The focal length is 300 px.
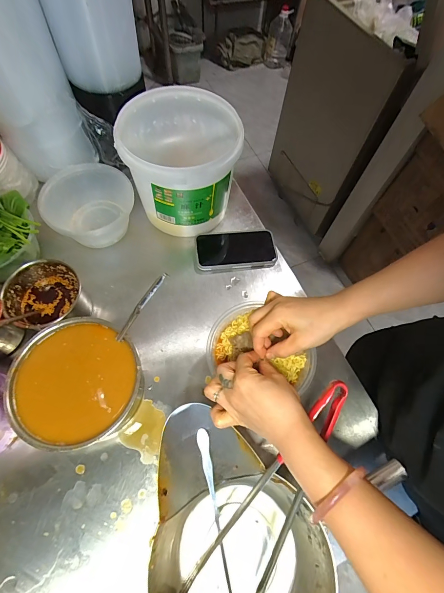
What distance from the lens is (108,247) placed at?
619 millimetres

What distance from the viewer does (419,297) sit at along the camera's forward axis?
344 mm

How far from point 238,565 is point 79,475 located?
0.861 feet

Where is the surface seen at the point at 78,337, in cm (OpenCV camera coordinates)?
(-21.1, 6.0, 43.8)

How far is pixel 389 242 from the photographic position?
3.906 ft

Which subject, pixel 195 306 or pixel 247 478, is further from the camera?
pixel 195 306

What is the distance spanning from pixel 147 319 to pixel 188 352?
0.339 feet

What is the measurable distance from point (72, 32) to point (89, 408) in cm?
64.4

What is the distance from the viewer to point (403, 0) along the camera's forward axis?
3.809 ft

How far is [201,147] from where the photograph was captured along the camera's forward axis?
65.2 centimetres

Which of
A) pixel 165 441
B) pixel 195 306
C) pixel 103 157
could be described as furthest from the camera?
pixel 103 157

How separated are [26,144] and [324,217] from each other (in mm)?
1262

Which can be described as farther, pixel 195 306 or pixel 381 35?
pixel 381 35

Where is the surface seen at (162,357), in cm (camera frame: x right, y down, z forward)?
(-10.6, 10.8, 52.8)

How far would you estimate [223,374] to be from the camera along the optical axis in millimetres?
388

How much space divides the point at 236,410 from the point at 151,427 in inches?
7.28

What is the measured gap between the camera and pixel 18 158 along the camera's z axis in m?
0.64

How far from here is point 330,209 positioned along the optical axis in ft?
4.68

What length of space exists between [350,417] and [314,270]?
1152 mm

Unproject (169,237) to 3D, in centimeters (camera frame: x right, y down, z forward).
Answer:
(-11.4, -12.7, 63.7)

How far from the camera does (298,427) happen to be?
319 mm

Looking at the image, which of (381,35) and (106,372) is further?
(381,35)

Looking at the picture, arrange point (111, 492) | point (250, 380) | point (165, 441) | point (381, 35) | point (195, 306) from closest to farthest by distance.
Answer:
point (250, 380) → point (165, 441) → point (111, 492) → point (195, 306) → point (381, 35)
